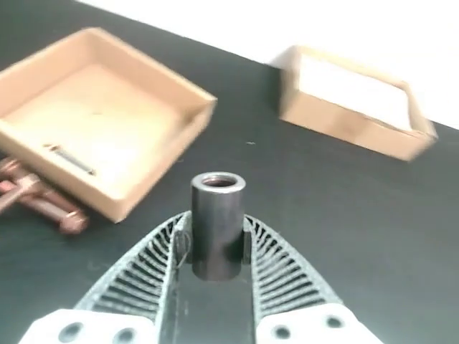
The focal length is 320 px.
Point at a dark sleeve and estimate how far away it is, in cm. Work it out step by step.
Location: (217, 236)
Endpoints: (191, 226), (242, 226)
Apparent size = 242 - 191 = 51 px
True size ~ 1.9 cm
Distance = focal length * true size / apparent size = 320 * 1.9 / 51 = 11.9 cm
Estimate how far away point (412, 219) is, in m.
0.40
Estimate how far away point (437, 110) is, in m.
0.53
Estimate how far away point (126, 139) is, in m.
0.35
